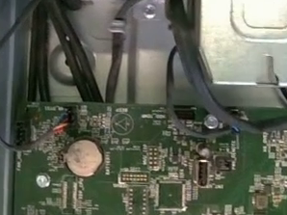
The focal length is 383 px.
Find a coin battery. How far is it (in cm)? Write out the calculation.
Pixel: (85, 156)
Edges: (70, 170), (98, 142)
Span in pixels = sqrt((98 - 70)**2 + (170 - 142)**2) = 40 px
True span ~ 2.2 cm
Distance = focal length * true span / span in pixels = 383 * 2.2 / 40 = 21.1 cm
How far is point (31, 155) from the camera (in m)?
0.219
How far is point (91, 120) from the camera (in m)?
0.219
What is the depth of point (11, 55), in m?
0.213
